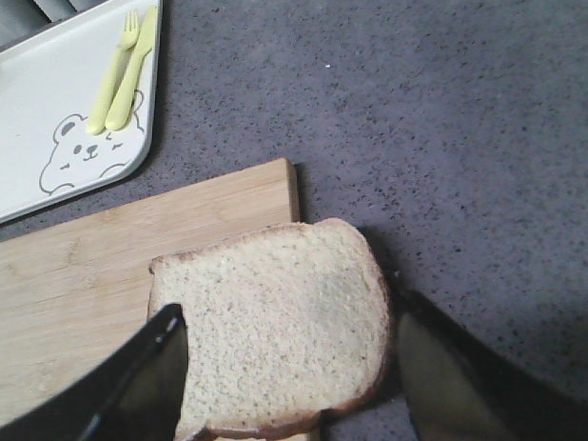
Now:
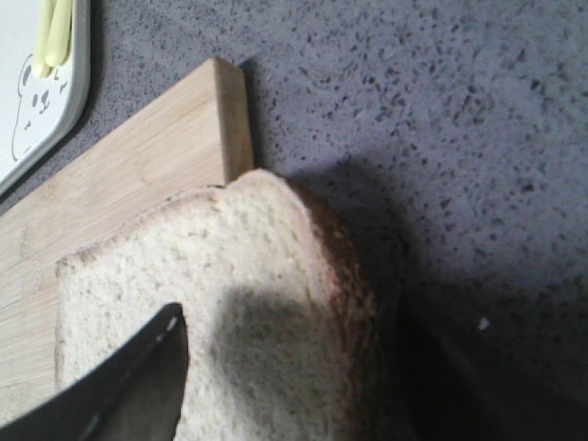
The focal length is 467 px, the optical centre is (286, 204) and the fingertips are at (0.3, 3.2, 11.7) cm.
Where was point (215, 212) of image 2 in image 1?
[303, 236]
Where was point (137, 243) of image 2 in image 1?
[238, 250]
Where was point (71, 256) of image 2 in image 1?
[169, 256]
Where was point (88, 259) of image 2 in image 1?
[185, 259]
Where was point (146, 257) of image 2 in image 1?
[245, 258]
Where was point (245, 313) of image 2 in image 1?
[323, 287]
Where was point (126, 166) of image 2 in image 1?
[202, 208]
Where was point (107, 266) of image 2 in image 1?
[207, 262]
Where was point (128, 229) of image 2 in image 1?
[231, 241]
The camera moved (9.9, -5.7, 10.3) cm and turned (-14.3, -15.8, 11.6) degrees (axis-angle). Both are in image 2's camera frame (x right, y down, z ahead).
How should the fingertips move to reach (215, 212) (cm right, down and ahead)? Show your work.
Same point in image 1: (303, 236)
Lens distortion: small
With the camera's turn undone = (303, 236) rotated by (14.3, 15.8, -11.6) degrees = (432, 99)
Parallax in x = 432 - 215 = 217 px
Pixels from centre = 432 - 286 = 146 px
Depth = (focal length · move right - pixels from centre · move ahead) / parallax = (467 · 9.9 - 146 · 10.3) / 217 = (4623.3 - 1503.8) / 217 = 3119.5 / 217 = 14.4 cm
Right of the camera = (x - centre x) · depth / focal length = (215 - 286) · 14.4 / 467 = -2.2 cm
Down from the camera = (y - centre y) · depth / focal length = (212 - 204) · 14.4 / 467 = 0.2 cm
Offset = (right, down, depth) - fingertips = (-2.2, 0.2, 14.4) - (0.3, 3.2, 11.7) = (-2.5, -3.0, 2.7) cm
Would the fingertips close on that exact spot? no
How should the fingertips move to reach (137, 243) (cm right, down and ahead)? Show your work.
Same point in image 1: (238, 250)
Lens distortion: small
With the camera's turn undone = (238, 250) rotated by (14.3, 15.8, -11.6) degrees = (366, 128)
Parallax in x = 366 - 137 = 229 px
Pixels from centre = 366 - 286 = 80 px
Depth = (focal length · move right - pixels from centre · move ahead) / parallax = (467 · 9.9 - 80 · 10.3) / 229 = (4623.3 - 824) / 229 = 3799.3 / 229 = 16.6 cm
Right of the camera = (x - centre x) · depth / focal length = (137 - 286) · 16.6 / 467 = -5.3 cm
Down from the camera = (y - centre y) · depth / focal length = (243 - 204) · 16.6 / 467 = 1.4 cm
Offset = (right, down, depth) - fingertips = (-5.3, 1.4, 16.6) - (0.3, 3.2, 11.7) = (-5.6, -1.8, 4.9) cm
Would the fingertips close on that exact spot? no
